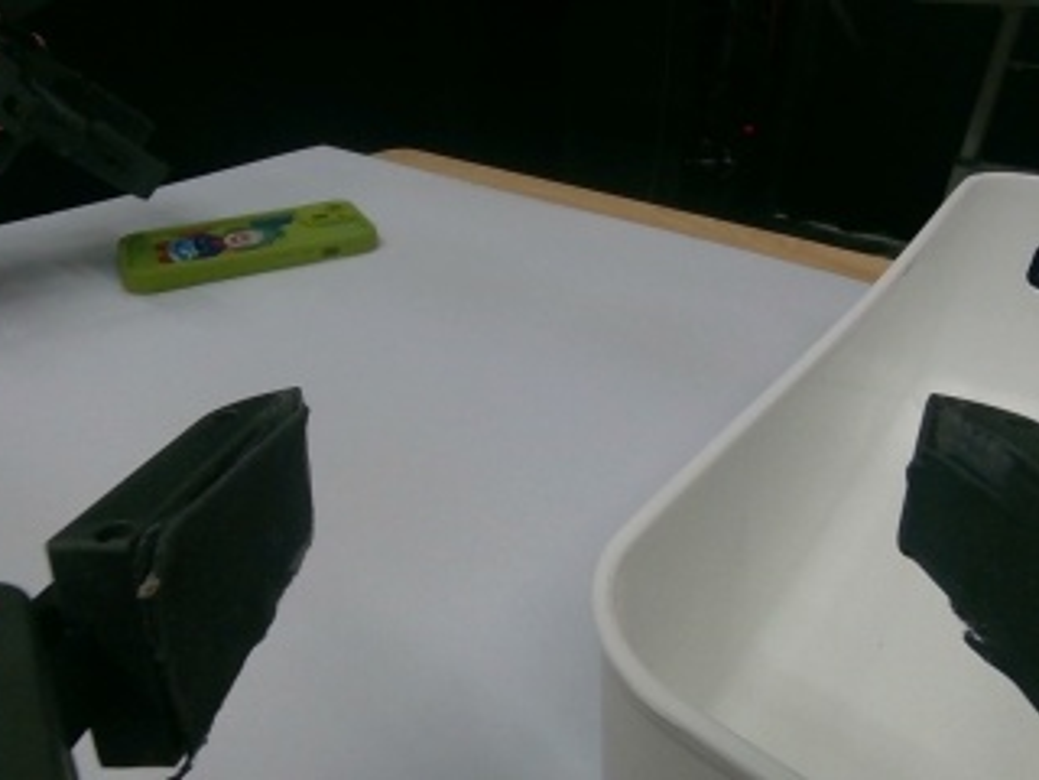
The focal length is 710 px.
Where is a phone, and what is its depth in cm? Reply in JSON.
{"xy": [180, 255], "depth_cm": 42.4}
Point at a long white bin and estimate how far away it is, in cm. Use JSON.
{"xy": [790, 667], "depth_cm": 19.3}
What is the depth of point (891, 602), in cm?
21.0
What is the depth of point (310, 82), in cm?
130.9
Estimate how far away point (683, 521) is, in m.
0.117
